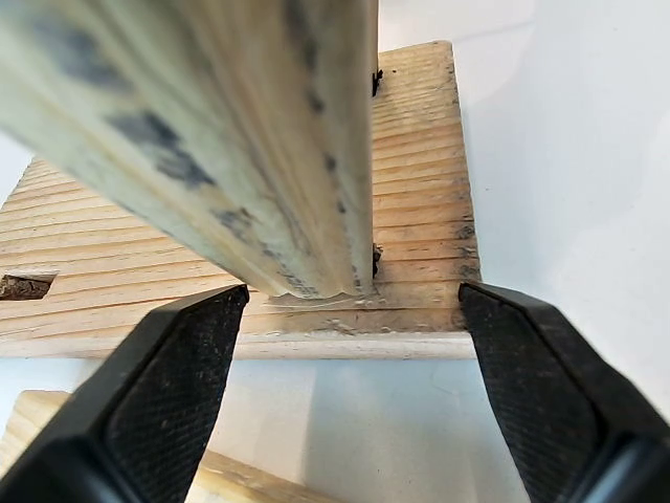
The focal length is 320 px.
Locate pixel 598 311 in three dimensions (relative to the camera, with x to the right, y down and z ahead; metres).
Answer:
(0.095, 0.015, 0.119)

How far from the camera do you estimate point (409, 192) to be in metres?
0.120

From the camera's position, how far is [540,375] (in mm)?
62

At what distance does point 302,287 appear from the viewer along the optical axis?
9.8cm

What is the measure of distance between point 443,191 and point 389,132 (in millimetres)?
41

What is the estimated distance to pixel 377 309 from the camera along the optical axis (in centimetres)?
10.1

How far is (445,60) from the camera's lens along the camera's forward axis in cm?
15.3

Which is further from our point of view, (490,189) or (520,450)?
(490,189)

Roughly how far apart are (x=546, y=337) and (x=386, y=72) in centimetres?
15.6

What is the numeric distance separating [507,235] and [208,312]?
125 millimetres

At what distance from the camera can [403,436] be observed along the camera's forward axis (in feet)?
0.367

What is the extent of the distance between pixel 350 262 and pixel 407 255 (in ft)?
0.103

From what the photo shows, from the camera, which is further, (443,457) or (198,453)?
(443,457)

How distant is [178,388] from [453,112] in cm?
14.5

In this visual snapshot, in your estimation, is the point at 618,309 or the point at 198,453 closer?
the point at 198,453

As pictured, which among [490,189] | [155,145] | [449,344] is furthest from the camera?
[490,189]

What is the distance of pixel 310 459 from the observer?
114 mm

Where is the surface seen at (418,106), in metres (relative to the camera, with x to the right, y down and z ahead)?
(0.033, -0.076, 0.145)

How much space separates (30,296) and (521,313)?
0.200 m

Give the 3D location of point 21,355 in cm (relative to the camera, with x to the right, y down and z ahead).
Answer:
(-13.9, 3.6, 13.5)

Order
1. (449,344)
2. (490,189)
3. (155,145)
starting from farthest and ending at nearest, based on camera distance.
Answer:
(490,189)
(449,344)
(155,145)

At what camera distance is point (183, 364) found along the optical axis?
0.067m

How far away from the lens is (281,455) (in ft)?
0.382
